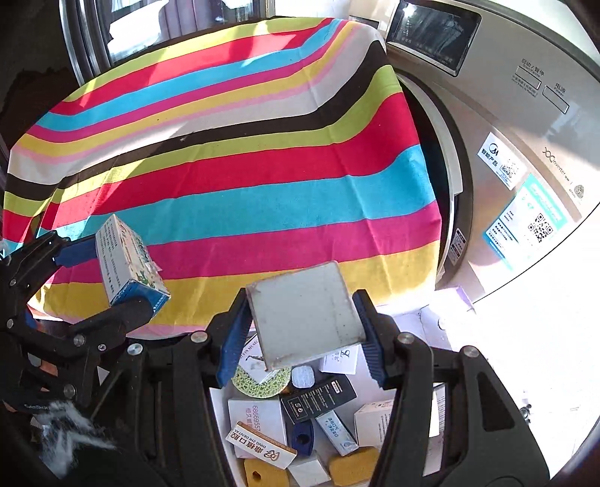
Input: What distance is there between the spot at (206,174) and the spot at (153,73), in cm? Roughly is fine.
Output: 42
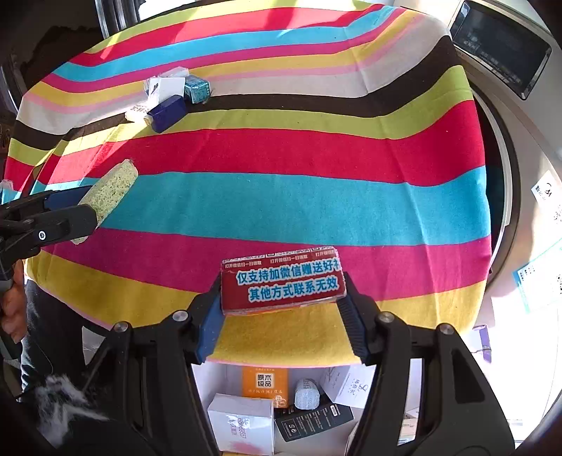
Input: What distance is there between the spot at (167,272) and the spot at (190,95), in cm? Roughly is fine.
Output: 24
